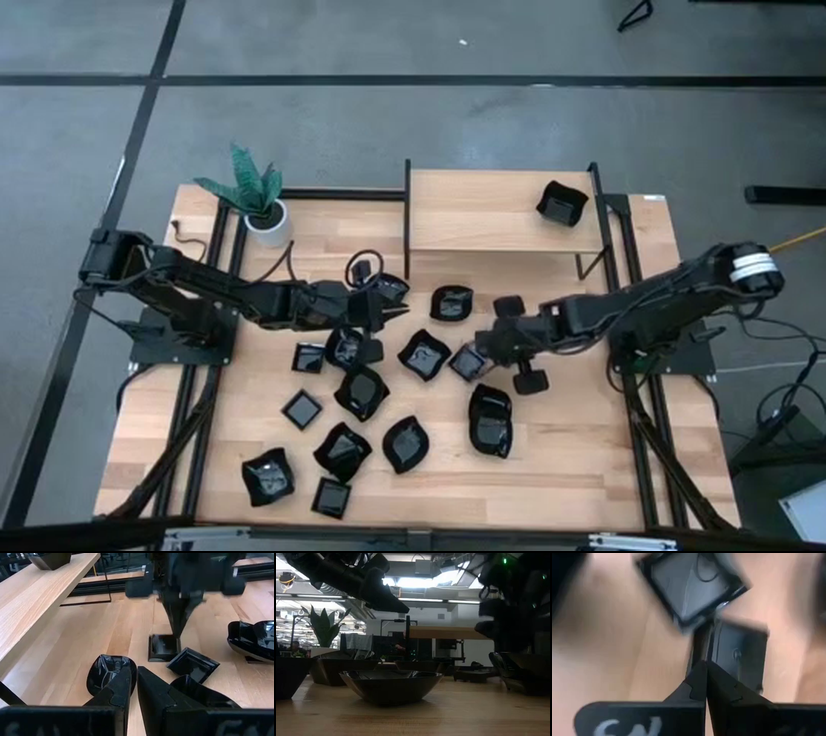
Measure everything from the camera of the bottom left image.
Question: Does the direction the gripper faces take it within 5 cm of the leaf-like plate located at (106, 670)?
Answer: Nope.

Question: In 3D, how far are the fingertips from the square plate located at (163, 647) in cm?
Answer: 23.1 cm.

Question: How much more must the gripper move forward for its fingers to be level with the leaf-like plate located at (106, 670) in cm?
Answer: 15.9 cm.

